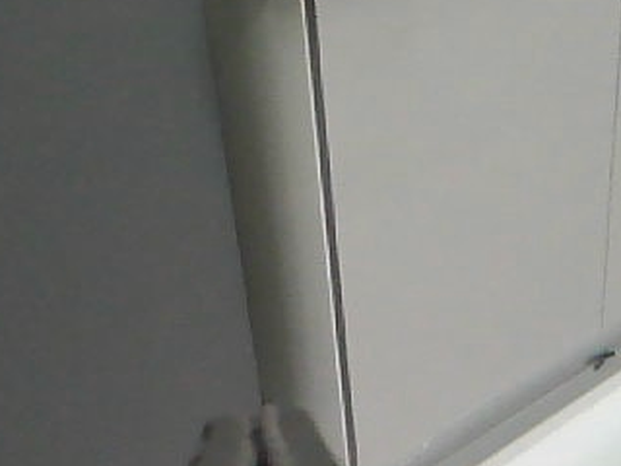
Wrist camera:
Query: Need the farther of the spot at pixel (507, 348) and the spot at pixel (358, 105) from the camera. Tell me briefly.
Result: That's the spot at pixel (507, 348).
